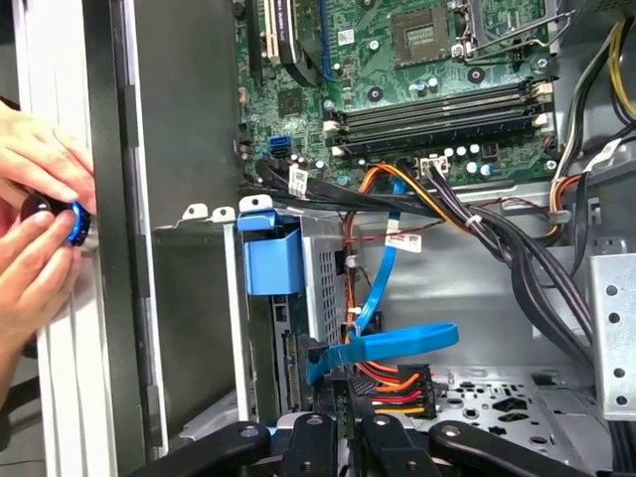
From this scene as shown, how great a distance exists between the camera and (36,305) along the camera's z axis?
380mm

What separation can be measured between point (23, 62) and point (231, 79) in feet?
0.99

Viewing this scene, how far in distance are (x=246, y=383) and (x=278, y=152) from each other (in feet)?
0.64

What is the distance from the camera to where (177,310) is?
0.797 feet

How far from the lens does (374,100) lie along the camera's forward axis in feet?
1.03

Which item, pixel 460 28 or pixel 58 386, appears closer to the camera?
pixel 460 28

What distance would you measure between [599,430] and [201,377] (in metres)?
0.23

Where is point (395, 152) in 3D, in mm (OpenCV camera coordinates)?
(61, -70, 304)

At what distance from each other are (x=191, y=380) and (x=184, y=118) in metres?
0.17

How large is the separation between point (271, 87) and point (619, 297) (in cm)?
29.1

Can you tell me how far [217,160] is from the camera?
0.983ft

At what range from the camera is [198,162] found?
271mm

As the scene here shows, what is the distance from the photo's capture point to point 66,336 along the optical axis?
0.44 metres

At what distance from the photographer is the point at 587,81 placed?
262mm

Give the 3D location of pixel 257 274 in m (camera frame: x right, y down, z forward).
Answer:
(-0.028, 0.015, 0.190)

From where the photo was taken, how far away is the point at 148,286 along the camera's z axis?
198 mm

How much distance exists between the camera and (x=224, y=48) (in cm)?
33.0

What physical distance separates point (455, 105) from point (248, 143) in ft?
0.56

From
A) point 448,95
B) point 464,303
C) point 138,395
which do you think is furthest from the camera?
point 464,303

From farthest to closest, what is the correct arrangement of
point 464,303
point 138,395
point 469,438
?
point 464,303
point 138,395
point 469,438

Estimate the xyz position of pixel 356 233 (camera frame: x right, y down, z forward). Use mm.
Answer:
(34, -8, 327)

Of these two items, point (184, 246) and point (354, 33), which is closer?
point (184, 246)

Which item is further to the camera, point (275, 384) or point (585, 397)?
point (585, 397)
